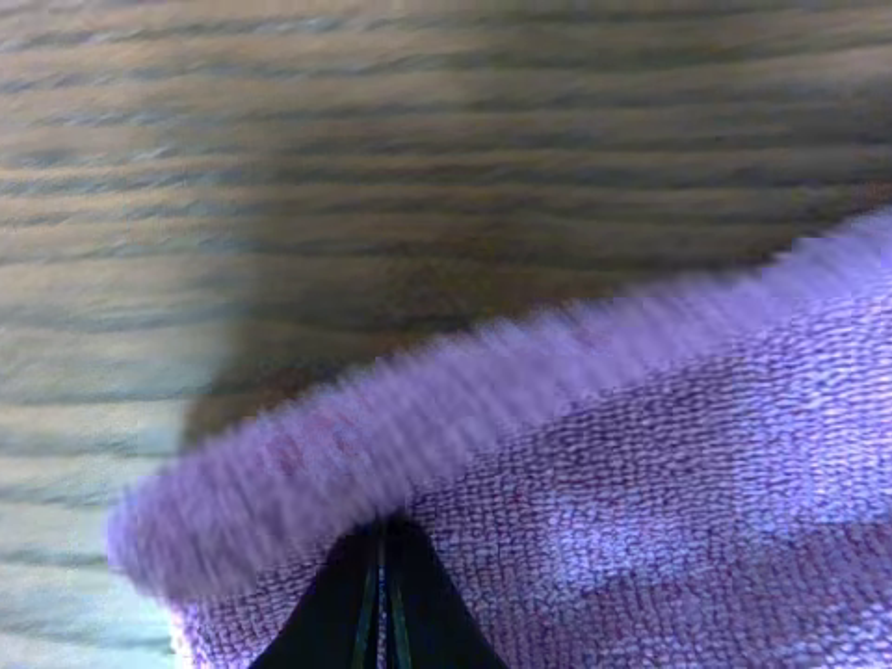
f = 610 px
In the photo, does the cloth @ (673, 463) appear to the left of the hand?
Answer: no
